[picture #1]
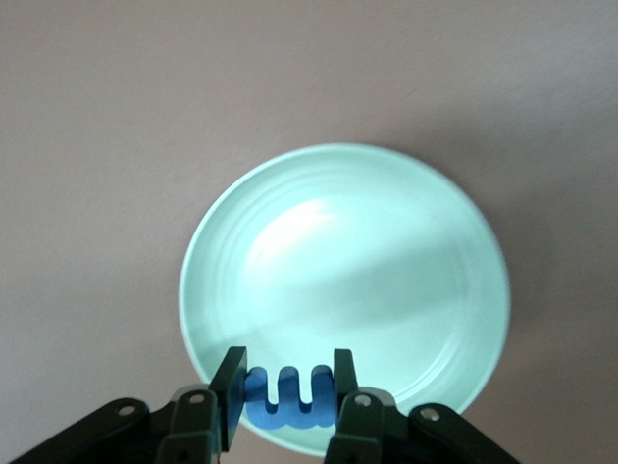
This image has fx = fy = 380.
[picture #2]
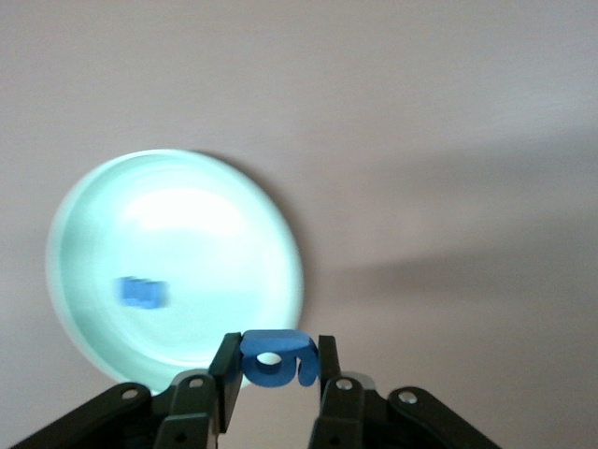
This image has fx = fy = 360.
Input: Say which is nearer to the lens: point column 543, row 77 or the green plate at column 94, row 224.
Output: Pretty sure it's point column 543, row 77.
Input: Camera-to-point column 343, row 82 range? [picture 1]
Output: Maybe 23.6 centimeters.
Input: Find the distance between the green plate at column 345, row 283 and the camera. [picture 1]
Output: It's about 25.0 centimeters away.
